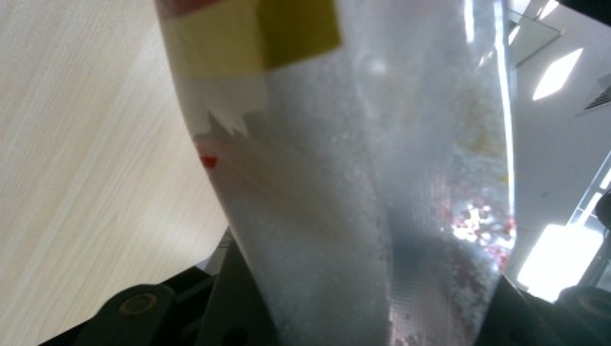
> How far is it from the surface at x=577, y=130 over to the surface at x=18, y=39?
The distance of the surface at x=577, y=130 from the surface at x=18, y=39 is about 2757 mm.
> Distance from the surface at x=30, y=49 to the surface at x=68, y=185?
The distance separating the surface at x=68, y=185 and the surface at x=30, y=49 is roughly 102 mm.
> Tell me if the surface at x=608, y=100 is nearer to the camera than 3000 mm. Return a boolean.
true
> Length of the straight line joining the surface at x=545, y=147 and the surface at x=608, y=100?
The estimated distance from the surface at x=608, y=100 to the surface at x=545, y=147 is 437 mm.
